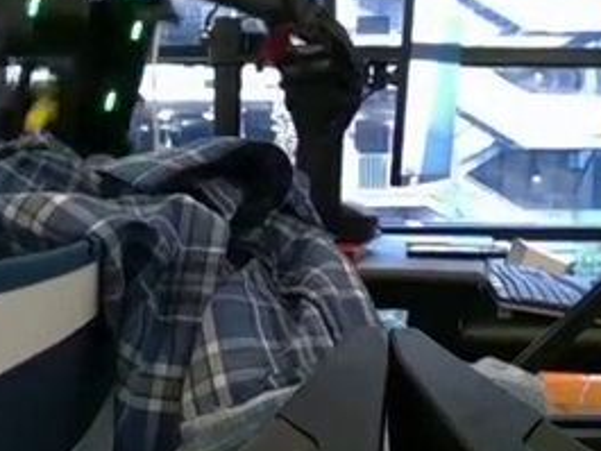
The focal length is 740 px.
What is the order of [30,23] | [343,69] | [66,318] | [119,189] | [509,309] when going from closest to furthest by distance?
[66,318] → [119,189] → [30,23] → [343,69] → [509,309]

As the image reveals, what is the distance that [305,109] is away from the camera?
74.7 centimetres

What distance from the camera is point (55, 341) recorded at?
0.964ft

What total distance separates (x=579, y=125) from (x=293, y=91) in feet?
8.58

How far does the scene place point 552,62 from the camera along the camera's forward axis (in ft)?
9.99

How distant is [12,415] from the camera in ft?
0.88

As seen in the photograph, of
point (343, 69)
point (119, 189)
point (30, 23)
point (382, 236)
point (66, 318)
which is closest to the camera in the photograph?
point (66, 318)

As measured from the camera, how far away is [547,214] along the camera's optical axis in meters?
3.09

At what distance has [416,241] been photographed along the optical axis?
1.38 m

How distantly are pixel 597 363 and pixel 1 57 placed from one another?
84.8 cm

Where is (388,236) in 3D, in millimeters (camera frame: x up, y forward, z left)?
(-23, 1442, -173)

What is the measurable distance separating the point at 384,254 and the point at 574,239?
2126mm

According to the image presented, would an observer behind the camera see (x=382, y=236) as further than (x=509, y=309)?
Yes

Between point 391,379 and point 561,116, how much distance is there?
10.499ft

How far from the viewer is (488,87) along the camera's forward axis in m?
3.06

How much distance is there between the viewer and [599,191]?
308.3cm

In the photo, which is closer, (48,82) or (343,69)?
(48,82)

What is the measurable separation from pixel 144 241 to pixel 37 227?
0.05 metres

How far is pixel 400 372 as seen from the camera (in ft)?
0.29

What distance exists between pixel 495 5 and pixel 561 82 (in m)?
0.42

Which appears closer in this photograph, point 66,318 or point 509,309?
point 66,318

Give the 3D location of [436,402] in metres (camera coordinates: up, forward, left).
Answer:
(-0.019, 0.077, -0.014)

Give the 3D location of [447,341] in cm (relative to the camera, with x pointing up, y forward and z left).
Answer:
(-17.5, 110.7, -22.2)
